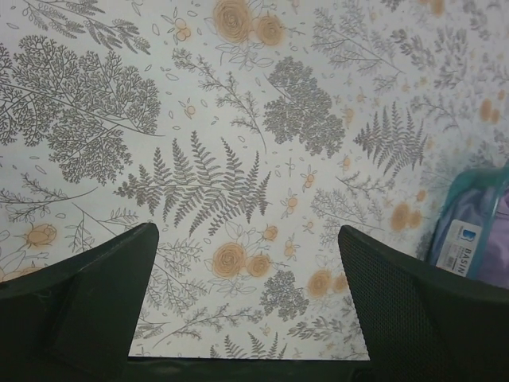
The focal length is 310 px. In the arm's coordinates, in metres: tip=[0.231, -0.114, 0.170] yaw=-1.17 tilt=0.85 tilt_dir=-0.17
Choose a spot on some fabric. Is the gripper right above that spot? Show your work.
Fabric: pixel (251, 126)
Where the gripper would land: (156, 184)
Error right in the image ≈ 0.099 m
Error up in the image ≈ 0.051 m
Image right, in the arm's axes = (cos(yaw), sin(yaw)) = (cos(-1.17), sin(-1.17)) = (0.390, -0.921)
Image up, in the arm's axes = (-sin(yaw), cos(yaw)) = (0.921, 0.390)
Move = error right × image right + error up × image up = 0.099 × (0.390, -0.921) + 0.051 × (0.921, 0.390) = (0.086, -0.071) m
Goal = tip + move = (0.231, -0.114) + (0.086, -0.071) = (0.317, -0.185) m
Length of the move = √(0.086² + (-0.071)²) = 0.112 m
Lined up (within 0.02 m)? 0.112 ≥ 0.02, so no
